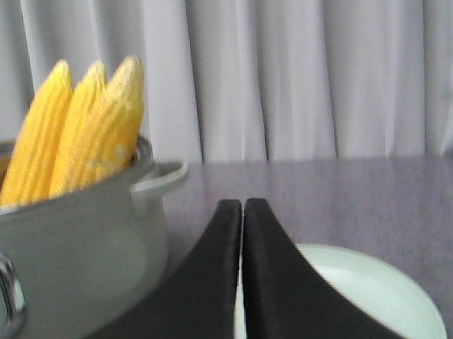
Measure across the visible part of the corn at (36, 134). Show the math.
Actual size ≈ 3.9 cm
Edge pixels: (21, 130), (58, 140)
Size in the image = √((58 − 21)² + (140 − 130)²) = 38 px
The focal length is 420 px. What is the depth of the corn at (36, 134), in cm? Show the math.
Depth = focal length × actual size ÷ size in the image = 420 × 3.9 ÷ 38 = 43.1 cm
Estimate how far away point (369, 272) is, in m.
0.376
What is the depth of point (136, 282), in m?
0.345
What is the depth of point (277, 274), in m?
0.079
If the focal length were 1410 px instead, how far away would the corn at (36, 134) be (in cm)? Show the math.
Depth = focal length × actual size ÷ size in the image = 1410 × 3.9 ÷ 38 = 144.7 cm
